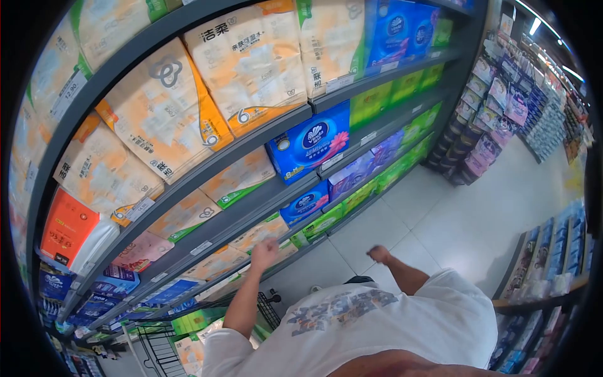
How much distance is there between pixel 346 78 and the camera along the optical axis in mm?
450

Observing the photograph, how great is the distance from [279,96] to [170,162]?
0.940ft

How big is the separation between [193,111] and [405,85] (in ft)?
3.099

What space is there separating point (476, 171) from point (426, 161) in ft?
1.826

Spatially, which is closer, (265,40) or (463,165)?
(265,40)

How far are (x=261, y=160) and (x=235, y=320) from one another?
50.9 centimetres

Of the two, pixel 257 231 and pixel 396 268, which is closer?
pixel 396 268

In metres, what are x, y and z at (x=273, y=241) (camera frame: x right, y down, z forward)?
(-0.105, 0.162, 0.598)

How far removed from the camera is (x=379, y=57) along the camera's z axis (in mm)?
438

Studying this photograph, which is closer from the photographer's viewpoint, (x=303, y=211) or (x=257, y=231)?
(x=257, y=231)

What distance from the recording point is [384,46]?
0.402 meters

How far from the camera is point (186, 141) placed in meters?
0.336

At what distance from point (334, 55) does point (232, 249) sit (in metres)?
0.844

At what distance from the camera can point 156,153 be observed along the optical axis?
0.304 metres

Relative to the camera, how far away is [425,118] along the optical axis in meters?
1.035

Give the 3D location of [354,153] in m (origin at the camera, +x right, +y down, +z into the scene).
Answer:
(0.210, -0.160, 0.807)

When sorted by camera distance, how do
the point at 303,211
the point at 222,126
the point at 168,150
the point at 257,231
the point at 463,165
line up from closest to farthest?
the point at 168,150, the point at 222,126, the point at 257,231, the point at 303,211, the point at 463,165

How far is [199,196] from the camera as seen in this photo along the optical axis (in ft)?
1.993

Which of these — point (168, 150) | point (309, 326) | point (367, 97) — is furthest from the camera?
point (367, 97)

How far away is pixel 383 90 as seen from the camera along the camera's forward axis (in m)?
0.698

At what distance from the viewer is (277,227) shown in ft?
3.129

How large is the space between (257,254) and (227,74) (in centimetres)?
47.4

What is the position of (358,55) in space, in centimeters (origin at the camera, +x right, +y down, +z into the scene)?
(14.3, -37.0, 42.2)
